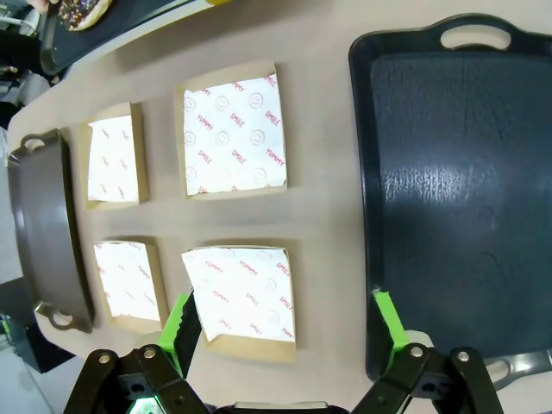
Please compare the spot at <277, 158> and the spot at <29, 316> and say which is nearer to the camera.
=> the spot at <277, 158>
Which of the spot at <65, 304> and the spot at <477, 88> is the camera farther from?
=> the spot at <65, 304>
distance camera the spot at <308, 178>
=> 34.2 centimeters
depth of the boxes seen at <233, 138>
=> 36.4 centimeters
